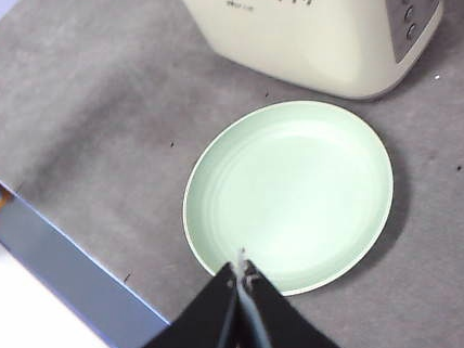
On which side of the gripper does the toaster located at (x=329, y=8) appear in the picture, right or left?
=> right
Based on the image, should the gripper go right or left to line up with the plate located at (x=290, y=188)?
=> right
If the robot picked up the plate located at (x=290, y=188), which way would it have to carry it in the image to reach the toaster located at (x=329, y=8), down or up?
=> up
